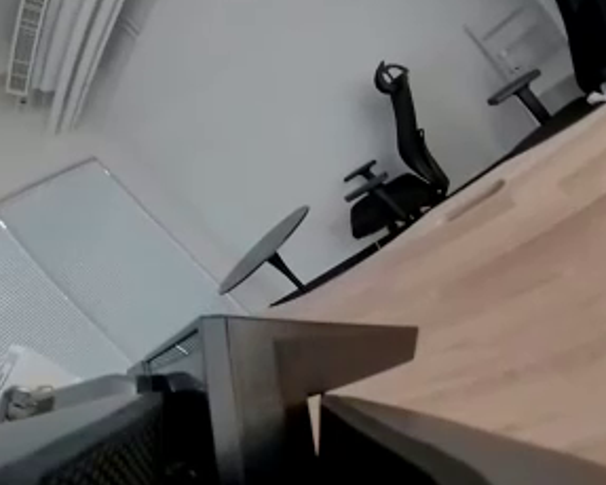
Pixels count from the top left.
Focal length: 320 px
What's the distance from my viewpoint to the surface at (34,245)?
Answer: 1.82 m
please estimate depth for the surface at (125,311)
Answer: 2.13 m
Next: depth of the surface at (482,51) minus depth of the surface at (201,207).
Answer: -1.10 m
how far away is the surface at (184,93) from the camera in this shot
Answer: 2.27 m
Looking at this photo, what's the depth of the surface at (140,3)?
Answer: 1.97 m
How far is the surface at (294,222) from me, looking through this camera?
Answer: 1.83 m
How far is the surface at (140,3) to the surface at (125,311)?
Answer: 2.48 m
